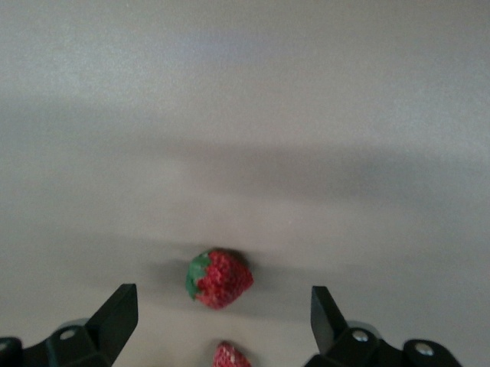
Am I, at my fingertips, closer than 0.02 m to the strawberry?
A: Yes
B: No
A
